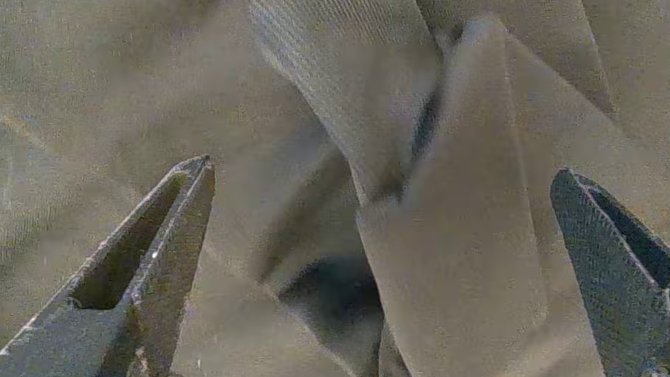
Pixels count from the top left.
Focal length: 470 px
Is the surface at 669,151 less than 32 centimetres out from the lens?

yes

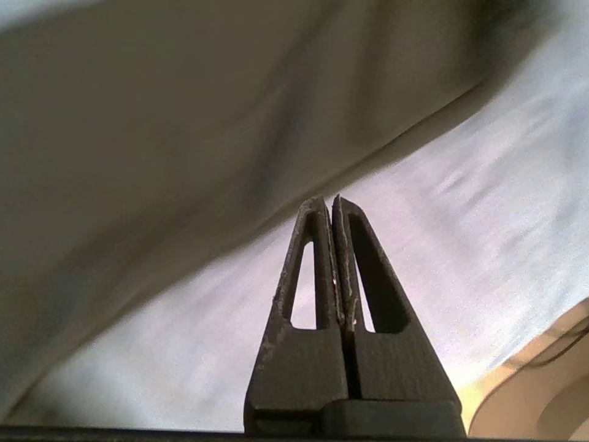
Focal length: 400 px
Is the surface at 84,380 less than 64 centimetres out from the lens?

yes

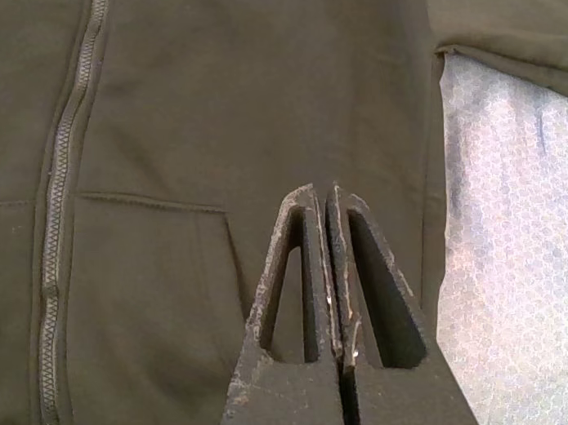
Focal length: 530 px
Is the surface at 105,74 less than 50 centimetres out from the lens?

yes

